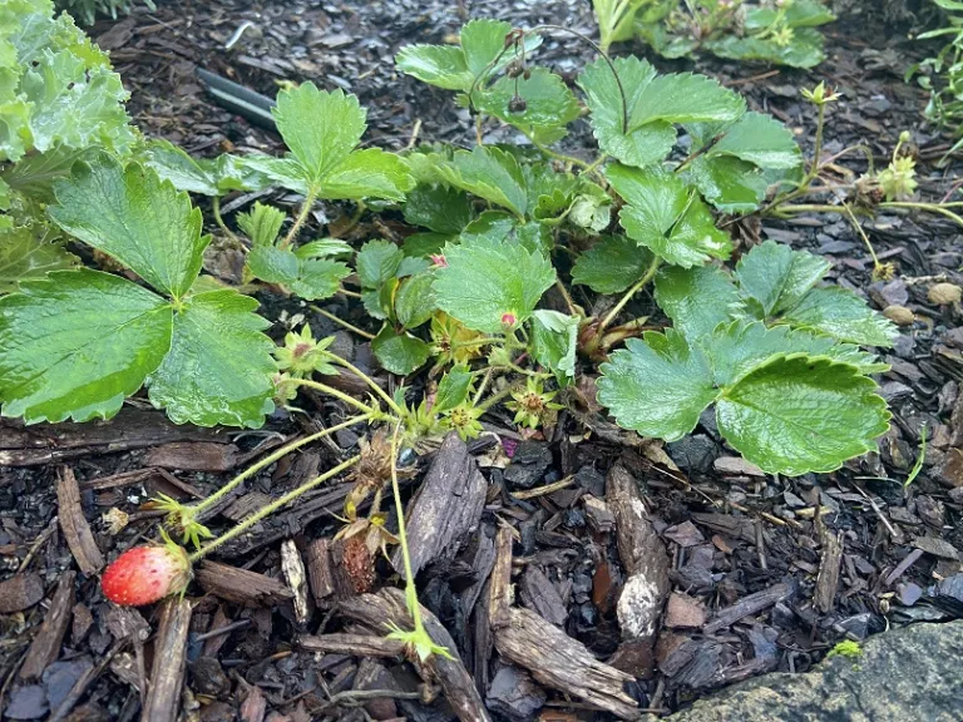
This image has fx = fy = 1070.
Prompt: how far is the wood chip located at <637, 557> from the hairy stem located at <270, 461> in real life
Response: The distance is about 122 mm.

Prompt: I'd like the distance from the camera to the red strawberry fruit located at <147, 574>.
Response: Approximately 308 mm.

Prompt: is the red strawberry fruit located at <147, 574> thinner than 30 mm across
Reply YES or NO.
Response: YES

